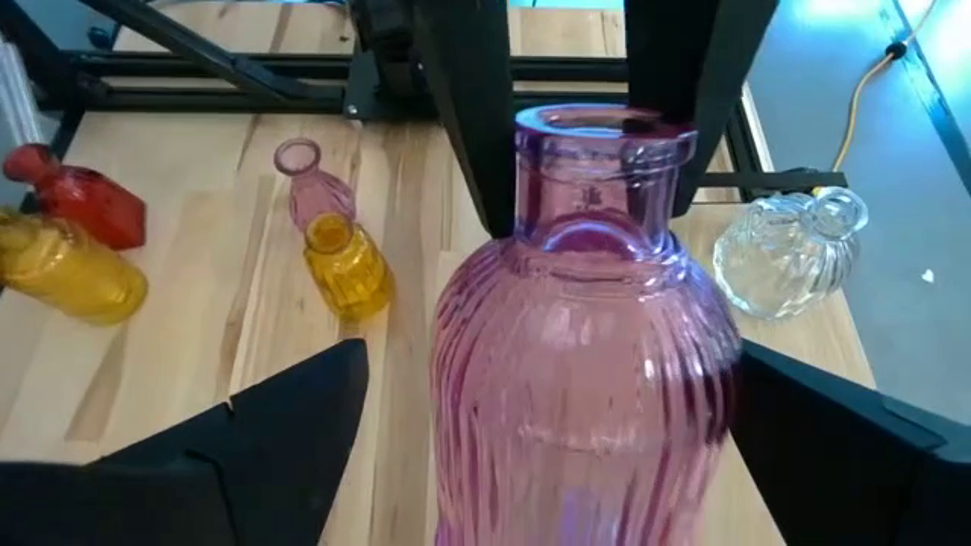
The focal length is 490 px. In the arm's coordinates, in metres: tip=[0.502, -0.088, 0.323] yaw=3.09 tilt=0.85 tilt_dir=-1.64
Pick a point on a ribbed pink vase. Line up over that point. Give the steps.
Ribbed pink vase: at (587, 346)
Where the gripper would land: (543, 357)
Gap right in the picture ≈ 0.002 m
Gap up in the picture ≈ -0.009 m, ignoring height (the point only appears above the landing spot because of the viewpoint)
Picture right, in the arm's axes = (cos(yaw), sin(yaw)) = (cos(3.09), sin(3.09)) = (-0.999, 0.052)
Picture up, in the arm's axes = (-sin(yaw), cos(yaw)) = (-0.052, -0.999)
Move = gap right * picture right + gap up * picture up = 0.002 * (-0.999, 0.052) + (-0.009) * (-0.052, -0.999) = (-0.002, 0.009) m
New position = tip + move = (0.502, -0.088) + (-0.002, 0.009) = (0.500, -0.079) m
Length of the move = sqrt((-0.002)^2 + 0.009^2) = 0.009 m
Lined up before moving (within 0.02 m)? 0.009 < 0.02, so yes
